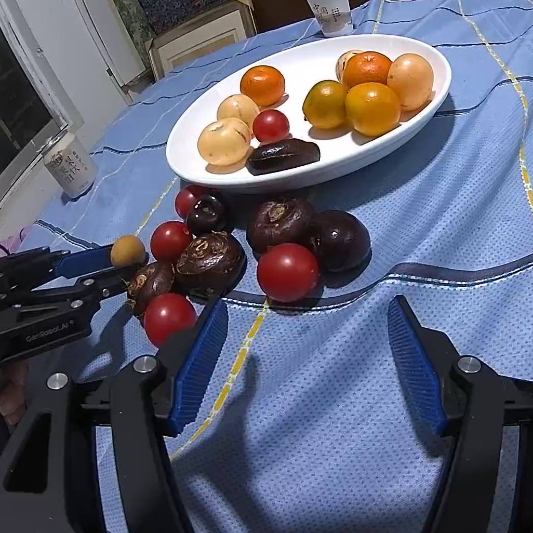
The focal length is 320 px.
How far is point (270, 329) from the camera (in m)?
0.152
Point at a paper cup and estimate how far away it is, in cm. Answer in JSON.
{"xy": [328, 3], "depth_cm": 42.1}
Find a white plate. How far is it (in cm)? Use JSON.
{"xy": [305, 64], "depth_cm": 34.1}
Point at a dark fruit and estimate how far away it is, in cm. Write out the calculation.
Pixel: (282, 219)
Edge pixels: (246, 232), (312, 213)
Apparent size = √((312 - 246)² + (232 - 213)²) = 69 px
Real size ≈ 3.9 cm
Depth = focal length · real size / apparent size = 320 · 3.9 / 69 = 18.1 cm
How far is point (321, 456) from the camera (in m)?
0.100
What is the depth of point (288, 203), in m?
0.181
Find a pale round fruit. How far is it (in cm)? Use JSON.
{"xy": [409, 74], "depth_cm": 20.0}
